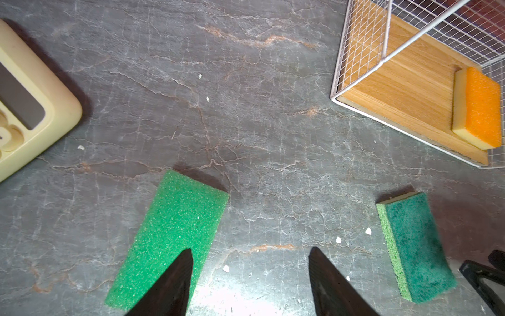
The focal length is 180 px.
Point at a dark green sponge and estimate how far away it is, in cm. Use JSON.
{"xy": [415, 246], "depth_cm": 23.4}
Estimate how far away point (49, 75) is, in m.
0.168
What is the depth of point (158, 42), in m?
0.218
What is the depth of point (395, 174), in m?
0.267
